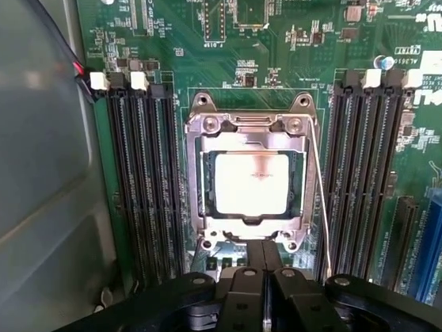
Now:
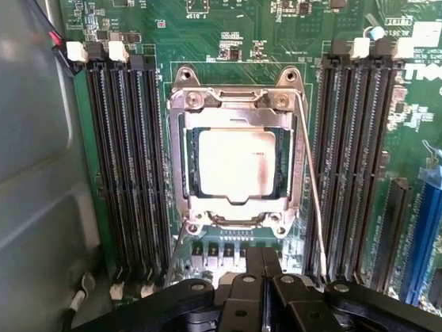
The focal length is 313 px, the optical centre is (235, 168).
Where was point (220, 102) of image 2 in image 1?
[236, 127]
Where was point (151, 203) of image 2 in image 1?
[167, 220]
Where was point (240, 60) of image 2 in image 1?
[255, 86]
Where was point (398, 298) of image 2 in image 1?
hidden
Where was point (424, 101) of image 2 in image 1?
[430, 124]
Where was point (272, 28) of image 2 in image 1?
[287, 57]
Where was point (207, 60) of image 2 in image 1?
[223, 86]
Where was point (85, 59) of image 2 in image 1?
[107, 88]
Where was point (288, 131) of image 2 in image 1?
[301, 154]
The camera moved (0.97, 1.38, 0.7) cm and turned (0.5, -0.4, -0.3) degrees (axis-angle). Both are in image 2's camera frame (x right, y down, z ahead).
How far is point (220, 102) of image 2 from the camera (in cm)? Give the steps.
In image 1: (236, 127)
Lens distortion: small
Corrected for the turn = (236, 127) rotated by (-0.5, 0.4, 0.3) degrees = (238, 130)
Parallax in y = 130 - 102 = 28 px
Pixels from centre = 130 - 168 = -38 px
Depth = (focal length · move down - pixels from centre · move ahead) / parallax = (313 · 1.38 - (-38) · 0.7) / 28 = (431.94 - (-26.6)) / 28 = 458.54 / 28 = 16.4 cm
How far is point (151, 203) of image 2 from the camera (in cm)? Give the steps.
In image 1: (167, 220)
Lens distortion: small
Corrected for the turn = (167, 220) rotated by (-0.5, 0.4, 0.3) degrees = (169, 222)
Parallax in y = 222 - 203 = 19 px
Pixels from centre = 222 - 168 = 54 px
Depth = (focal length · move down - pixels from centre · move ahead) / parallax = (313 · 1.38 - 54 · 0.7) / 19 = (431.94 - 37.8) / 19 = 394.14 / 19 = 20.7 cm
